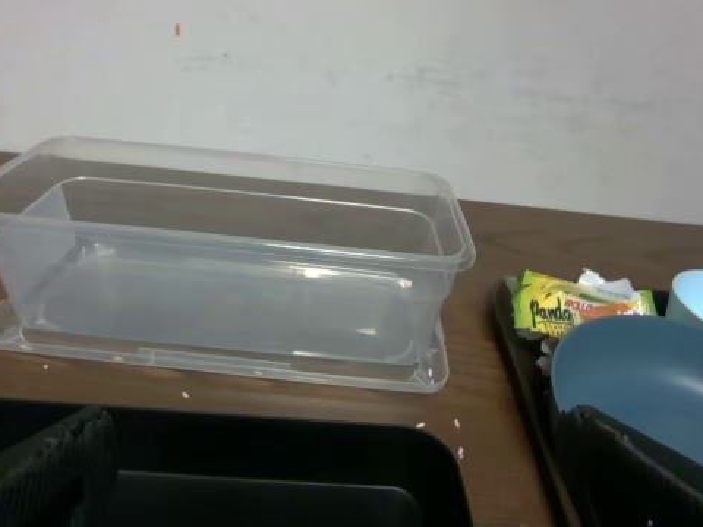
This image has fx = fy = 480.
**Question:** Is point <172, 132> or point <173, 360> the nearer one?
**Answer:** point <173, 360>

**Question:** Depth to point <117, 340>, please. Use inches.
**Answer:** 13.0

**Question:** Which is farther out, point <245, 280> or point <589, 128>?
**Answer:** point <589, 128>

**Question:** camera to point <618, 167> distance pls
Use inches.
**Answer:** 23.8

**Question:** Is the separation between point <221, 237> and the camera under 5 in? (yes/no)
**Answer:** No.

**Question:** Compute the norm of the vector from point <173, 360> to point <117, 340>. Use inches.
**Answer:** 1.8

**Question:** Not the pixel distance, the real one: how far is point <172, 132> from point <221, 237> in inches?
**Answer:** 14.3

